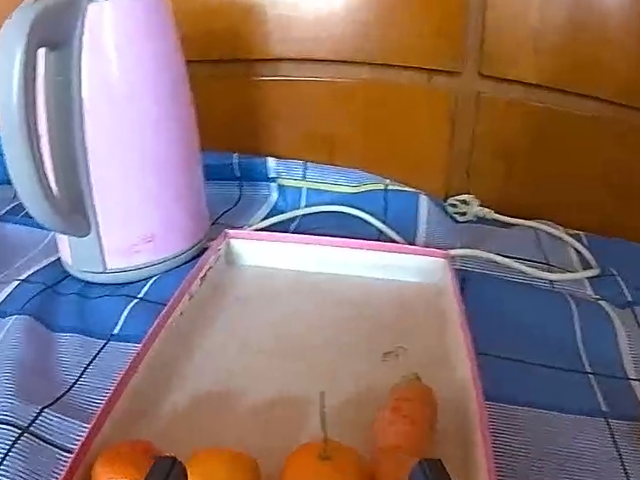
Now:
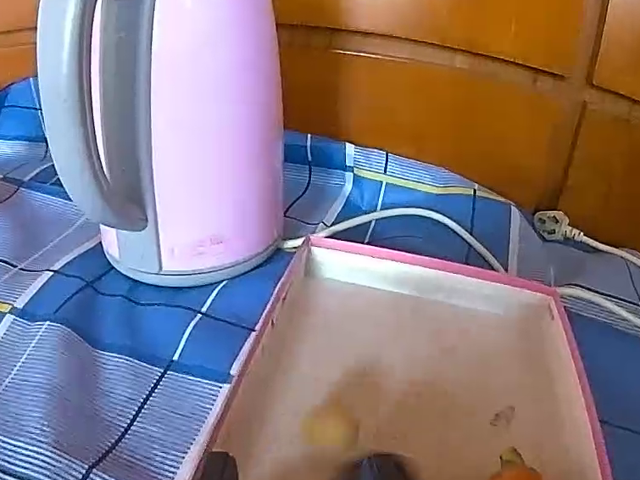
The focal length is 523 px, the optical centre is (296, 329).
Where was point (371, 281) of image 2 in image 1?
[279, 261]
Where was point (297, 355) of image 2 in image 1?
[215, 321]
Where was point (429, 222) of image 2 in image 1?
[344, 216]
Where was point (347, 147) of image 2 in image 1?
[269, 161]
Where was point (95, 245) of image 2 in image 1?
[55, 259]
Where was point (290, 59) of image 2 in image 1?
[214, 90]
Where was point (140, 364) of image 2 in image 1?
[88, 339]
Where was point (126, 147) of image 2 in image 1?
[69, 169]
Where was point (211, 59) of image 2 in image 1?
[130, 92]
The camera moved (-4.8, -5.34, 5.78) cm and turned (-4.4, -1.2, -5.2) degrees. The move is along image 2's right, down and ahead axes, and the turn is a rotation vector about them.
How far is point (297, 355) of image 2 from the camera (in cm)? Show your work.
In image 1: (215, 321)
Lens distortion: small
Corrected for the turn = (215, 321) rotated by (4.4, 1.2, 5.2) degrees = (229, 274)
Parallax in y = 274 − 355 = -81 px
Pixels from centre = 274 − 329 = -55 px
Depth = (focal length × move down − pixels from centre × move ahead) / parallax = (523 × (-5.34) − (-55) × 5.78) / (-81) = (-2792.82 − (-317.9)) / (-81) = -2474.92 / (-81) = 30.6 cm
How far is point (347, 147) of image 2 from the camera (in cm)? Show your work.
In image 1: (269, 161)
Lens distortion: too large to triangulate
Depth ≈ 47.6 cm
